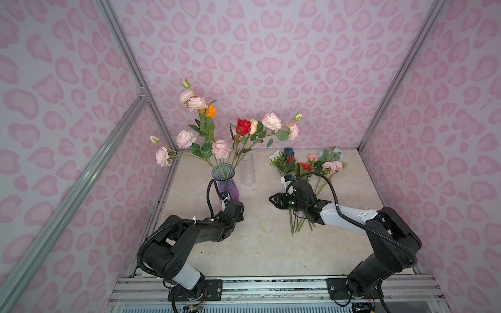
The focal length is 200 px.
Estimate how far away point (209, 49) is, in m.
0.840
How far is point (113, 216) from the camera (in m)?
0.767
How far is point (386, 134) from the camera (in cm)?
104.8
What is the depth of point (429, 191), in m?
0.795
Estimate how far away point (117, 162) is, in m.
0.799
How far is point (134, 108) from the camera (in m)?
0.857
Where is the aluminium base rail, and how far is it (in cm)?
(394, 288), 75.6 cm
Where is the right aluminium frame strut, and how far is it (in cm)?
(436, 6), 70.8 cm
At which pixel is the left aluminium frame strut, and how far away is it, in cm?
(139, 71), 87.5 cm
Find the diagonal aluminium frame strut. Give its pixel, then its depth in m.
(140, 103), 0.885 m
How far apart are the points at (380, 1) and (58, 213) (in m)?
1.255
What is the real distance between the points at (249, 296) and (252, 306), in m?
0.033
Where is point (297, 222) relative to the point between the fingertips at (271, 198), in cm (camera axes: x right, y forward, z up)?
12.3, 2.7, -12.0
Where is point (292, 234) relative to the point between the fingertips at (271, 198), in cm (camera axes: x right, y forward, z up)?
9.7, -0.3, -16.6
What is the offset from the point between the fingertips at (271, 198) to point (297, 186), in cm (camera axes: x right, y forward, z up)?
8.3, -17.9, 7.1
